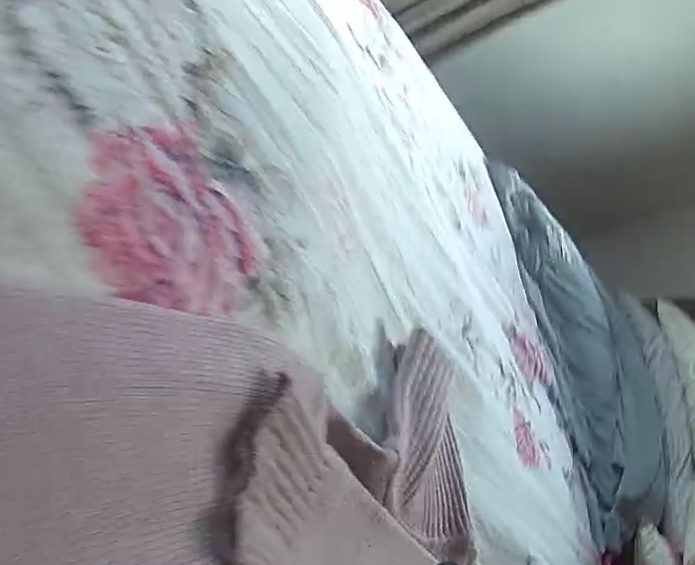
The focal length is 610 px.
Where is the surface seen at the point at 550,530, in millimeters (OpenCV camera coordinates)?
(268, 290, 691)

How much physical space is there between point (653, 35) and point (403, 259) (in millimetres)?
1731

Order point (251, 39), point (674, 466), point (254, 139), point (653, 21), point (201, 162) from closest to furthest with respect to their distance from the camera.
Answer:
point (201, 162) → point (254, 139) → point (251, 39) → point (674, 466) → point (653, 21)

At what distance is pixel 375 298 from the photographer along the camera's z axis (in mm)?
480

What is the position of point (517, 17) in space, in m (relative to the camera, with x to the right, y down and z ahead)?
(0.539, -0.801, 1.661)

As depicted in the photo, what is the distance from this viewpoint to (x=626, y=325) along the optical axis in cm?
135.9

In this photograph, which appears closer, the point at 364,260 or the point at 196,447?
the point at 196,447

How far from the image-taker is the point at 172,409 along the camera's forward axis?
21.9 centimetres

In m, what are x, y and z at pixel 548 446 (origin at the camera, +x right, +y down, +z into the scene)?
(0.283, 0.207, 0.786)

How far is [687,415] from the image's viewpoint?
1174 millimetres

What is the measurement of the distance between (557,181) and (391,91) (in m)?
1.447

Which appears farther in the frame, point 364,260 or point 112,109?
point 364,260

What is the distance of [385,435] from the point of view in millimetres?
423

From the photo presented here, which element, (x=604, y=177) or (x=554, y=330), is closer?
(x=554, y=330)

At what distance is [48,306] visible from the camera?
184 millimetres

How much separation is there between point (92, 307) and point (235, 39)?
0.820 ft

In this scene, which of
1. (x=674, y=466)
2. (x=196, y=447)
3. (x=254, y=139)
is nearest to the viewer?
(x=196, y=447)

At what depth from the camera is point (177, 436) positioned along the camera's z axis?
0.216 metres

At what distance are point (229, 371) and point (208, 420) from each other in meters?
0.029

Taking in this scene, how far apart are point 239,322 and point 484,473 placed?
1.261 ft

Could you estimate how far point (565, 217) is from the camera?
7.472 ft

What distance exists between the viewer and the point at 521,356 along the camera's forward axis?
2.938 ft

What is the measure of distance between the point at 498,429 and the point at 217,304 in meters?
0.460
